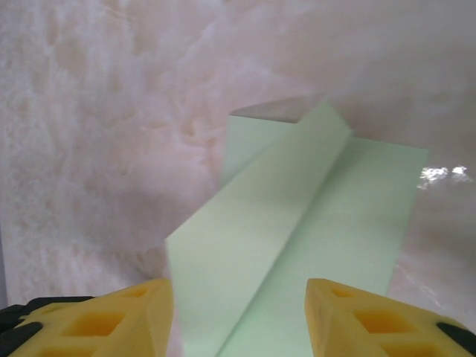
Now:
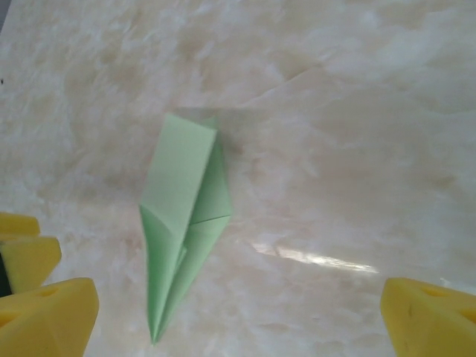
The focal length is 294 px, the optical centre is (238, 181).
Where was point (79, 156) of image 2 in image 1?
[61, 162]
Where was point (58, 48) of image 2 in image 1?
[15, 39]
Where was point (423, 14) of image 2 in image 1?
out of view
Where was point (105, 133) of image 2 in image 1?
[72, 131]
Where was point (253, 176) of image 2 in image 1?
[213, 166]
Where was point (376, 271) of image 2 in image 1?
hidden
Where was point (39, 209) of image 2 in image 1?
[51, 221]
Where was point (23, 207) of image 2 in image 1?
[41, 220]
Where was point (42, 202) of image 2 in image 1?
[51, 214]
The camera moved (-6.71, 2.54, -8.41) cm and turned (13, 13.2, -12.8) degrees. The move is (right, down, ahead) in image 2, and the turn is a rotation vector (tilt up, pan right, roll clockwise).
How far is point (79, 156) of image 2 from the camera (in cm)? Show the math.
Match in image 1: (61, 162)
Lens distortion: small
With the camera's turn undone = (61, 162) rotated by (-13, -13.2, 12.8) degrees = (-44, 177)
Disparity in x = -44 - 79 = -123 px
Pixels from centre = -44 - 238 = -282 px
Depth = (focal length · move right - pixels from centre · move ahead) / disparity = (294 · (-6.71) - (-282) · (-8.41)) / (-123) = (-1972.74 - 2371.62) / (-123) = -4344.36 / (-123) = 35.3 cm
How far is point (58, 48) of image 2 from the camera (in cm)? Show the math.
Match in image 1: (15, 39)
Lens distortion: small
With the camera's turn undone = (15, 39) rotated by (-13, -13.2, 12.8) degrees = (-43, 37)
Disparity in x = -43 - 58 = -101 px
Pixels from centre = -43 - 238 = -281 px
Depth = (focal length · move right - pixels from centre · move ahead) / disparity = (294 · (-6.71) - (-281) · (-8.41)) / (-101) = (-1972.74 - 2363.21) / (-101) = -4335.95 / (-101) = 42.9 cm
